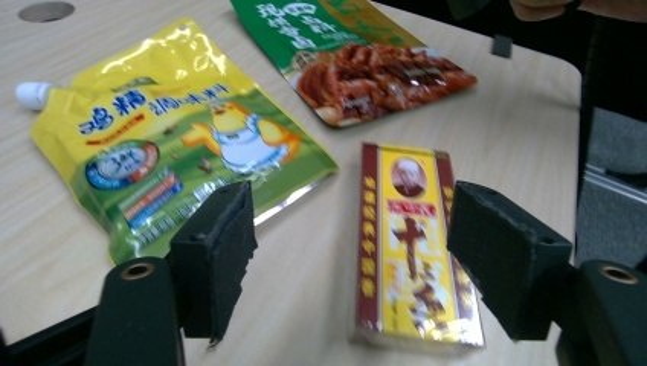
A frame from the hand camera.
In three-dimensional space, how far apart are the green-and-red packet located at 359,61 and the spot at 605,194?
~50.6 in
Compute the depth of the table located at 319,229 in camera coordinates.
~8.0 in
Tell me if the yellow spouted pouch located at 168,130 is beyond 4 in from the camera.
yes
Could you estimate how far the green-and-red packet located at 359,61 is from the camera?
~12.0 in
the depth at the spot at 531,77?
~13.1 in
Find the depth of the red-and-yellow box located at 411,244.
~6.8 in
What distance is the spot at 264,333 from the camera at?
~6.4 in
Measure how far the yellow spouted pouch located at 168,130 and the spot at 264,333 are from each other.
~5.6 in
